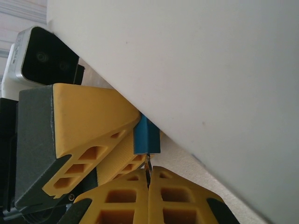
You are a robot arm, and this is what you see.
<question>Could you tell me how far apart the padlock at pixel (x=147, y=136) and point (x=154, y=189) really are?
(a) 1.1 inches
(b) 2.2 inches
(c) 4.4 inches</question>
<answer>a</answer>
<question>From where the camera stands, is point (x=142, y=199) or point (x=24, y=170) closer?
(a) point (x=142, y=199)
(b) point (x=24, y=170)</question>
<answer>a</answer>
<question>Depth to point (x=12, y=74), please.
(a) 4.9 inches
(b) 21.2 inches
(c) 10.3 inches
(d) 2.4 inches</question>
<answer>a</answer>
<question>From where the camera sits, does the padlock at pixel (x=147, y=136) lie nearer than point (x=14, y=36)?
(a) Yes
(b) No</question>
<answer>a</answer>
